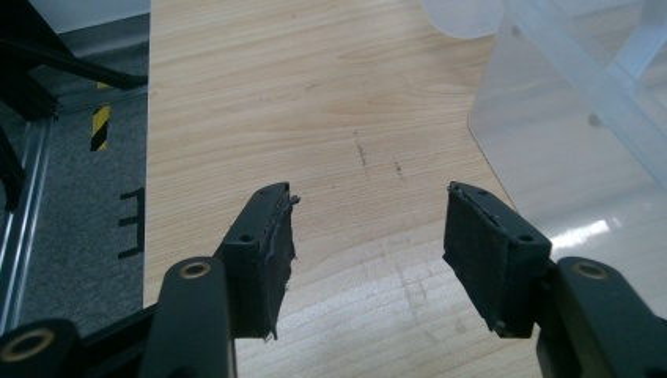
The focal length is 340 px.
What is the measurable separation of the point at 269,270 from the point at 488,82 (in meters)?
0.182

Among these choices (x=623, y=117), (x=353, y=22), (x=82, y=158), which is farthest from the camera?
(x=82, y=158)

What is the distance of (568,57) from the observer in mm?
136

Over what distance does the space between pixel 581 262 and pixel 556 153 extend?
11.4 cm

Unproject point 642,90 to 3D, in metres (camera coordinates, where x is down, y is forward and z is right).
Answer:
(-0.033, 0.115, 0.104)

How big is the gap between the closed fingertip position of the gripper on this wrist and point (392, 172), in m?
0.119

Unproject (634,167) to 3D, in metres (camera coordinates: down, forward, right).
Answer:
(-0.007, 0.123, 0.109)

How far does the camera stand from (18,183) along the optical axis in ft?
3.196

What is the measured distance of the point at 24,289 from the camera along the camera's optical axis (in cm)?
85.4

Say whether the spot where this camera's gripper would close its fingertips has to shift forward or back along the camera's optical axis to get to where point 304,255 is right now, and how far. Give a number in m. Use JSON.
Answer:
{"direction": "forward", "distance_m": 0.089}

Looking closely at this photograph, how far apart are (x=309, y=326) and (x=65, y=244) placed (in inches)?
39.76

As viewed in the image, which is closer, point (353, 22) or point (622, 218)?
point (622, 218)

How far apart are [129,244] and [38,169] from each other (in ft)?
1.446

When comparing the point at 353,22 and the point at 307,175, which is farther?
the point at 353,22

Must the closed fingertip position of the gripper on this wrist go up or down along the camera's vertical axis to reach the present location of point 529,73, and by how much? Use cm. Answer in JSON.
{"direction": "up", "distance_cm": 6.3}

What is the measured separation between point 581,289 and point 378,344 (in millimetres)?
133

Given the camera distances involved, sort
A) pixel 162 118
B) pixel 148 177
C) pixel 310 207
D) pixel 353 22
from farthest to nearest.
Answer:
pixel 353 22 → pixel 162 118 → pixel 148 177 → pixel 310 207

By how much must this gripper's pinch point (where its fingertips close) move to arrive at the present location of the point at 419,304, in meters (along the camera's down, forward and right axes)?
(0.055, 0.071, 0.036)

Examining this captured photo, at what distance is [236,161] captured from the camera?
24.1cm

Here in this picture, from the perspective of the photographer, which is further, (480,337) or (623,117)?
(480,337)

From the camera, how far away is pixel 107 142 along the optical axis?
1.059m

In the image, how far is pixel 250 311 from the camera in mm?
75

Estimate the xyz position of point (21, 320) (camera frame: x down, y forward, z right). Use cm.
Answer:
(31.8, 81.7, -75.3)

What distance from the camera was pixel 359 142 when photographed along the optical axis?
0.241 m

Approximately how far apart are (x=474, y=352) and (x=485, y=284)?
0.370 ft

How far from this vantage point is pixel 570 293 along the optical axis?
61 millimetres

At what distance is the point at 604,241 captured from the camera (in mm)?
149
